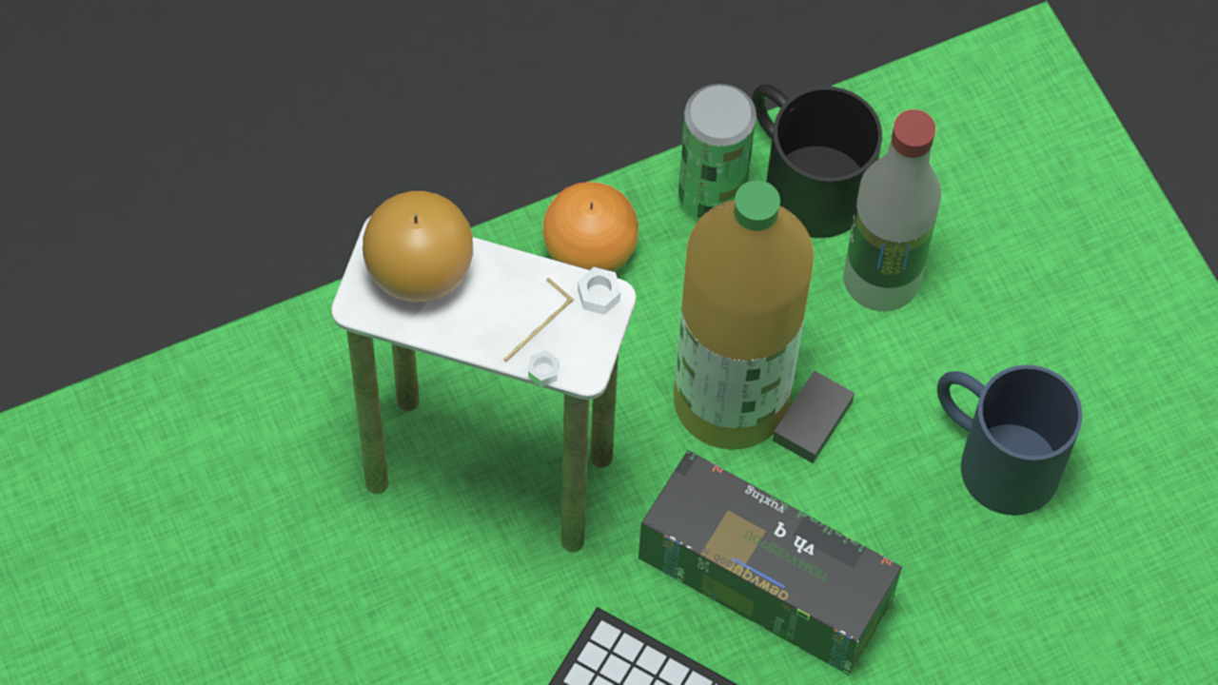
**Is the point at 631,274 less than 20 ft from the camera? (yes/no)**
yes

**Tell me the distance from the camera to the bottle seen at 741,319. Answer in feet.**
7.0 ft

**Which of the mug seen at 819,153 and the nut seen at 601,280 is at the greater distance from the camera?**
the mug

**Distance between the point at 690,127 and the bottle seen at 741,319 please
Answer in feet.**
0.7 ft

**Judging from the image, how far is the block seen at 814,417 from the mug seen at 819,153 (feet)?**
0.8 ft

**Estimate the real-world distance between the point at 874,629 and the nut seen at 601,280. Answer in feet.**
1.2 ft

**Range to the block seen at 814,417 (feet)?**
7.6 ft

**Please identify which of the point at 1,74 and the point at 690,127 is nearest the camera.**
the point at 690,127

